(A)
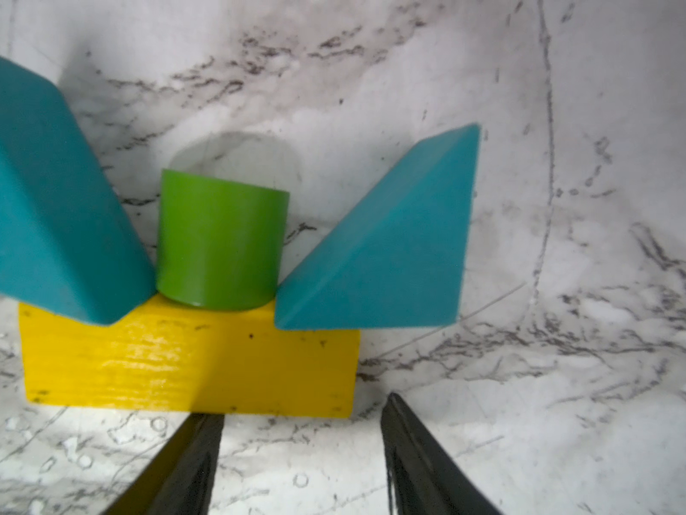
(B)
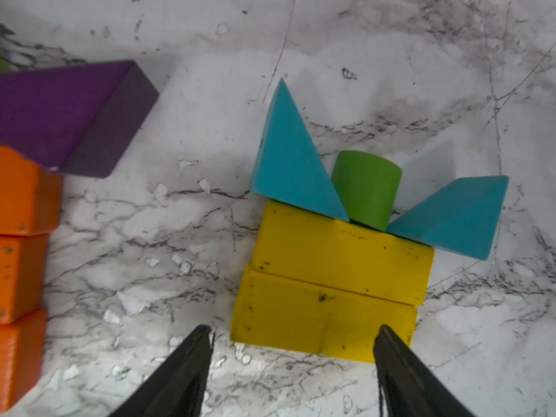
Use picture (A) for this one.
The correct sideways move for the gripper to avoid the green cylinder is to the right.
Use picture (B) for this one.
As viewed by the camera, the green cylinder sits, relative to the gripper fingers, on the right.
